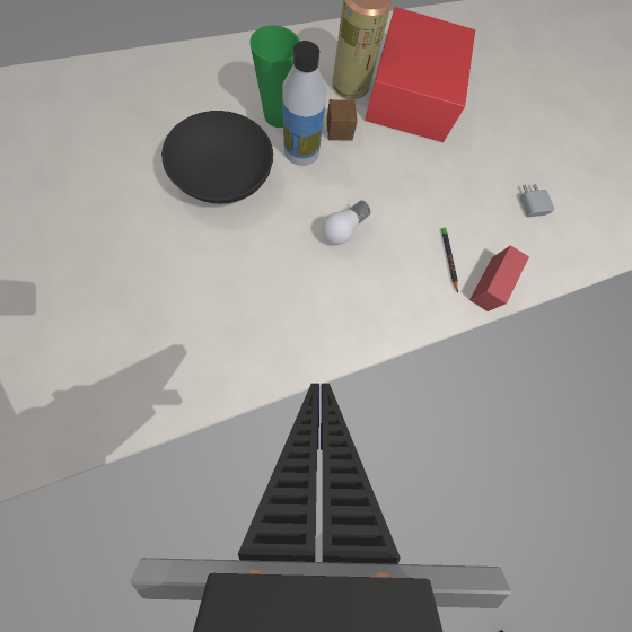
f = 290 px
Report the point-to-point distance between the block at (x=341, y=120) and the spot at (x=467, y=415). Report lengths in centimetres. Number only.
118.9

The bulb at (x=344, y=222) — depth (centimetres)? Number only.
38.5

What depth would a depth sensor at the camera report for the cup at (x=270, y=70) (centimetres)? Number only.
37.9

